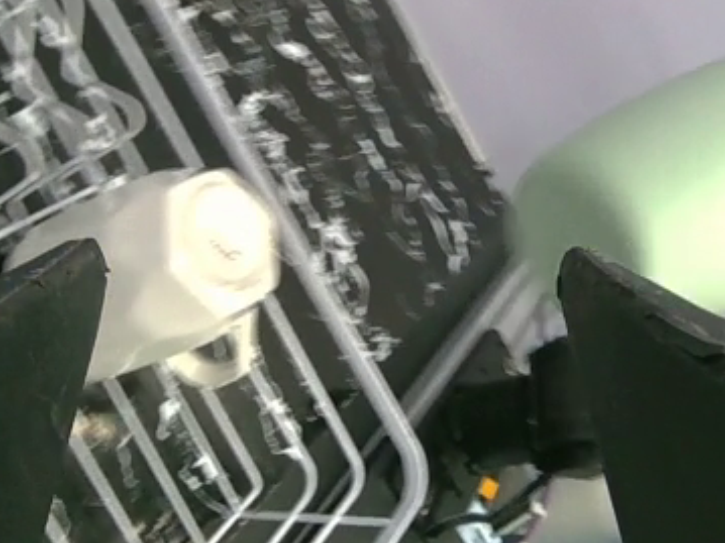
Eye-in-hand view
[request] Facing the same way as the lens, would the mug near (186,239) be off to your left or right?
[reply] left
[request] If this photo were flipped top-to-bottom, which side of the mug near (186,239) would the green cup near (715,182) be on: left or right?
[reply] right
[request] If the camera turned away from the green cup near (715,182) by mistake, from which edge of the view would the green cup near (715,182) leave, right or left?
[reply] right
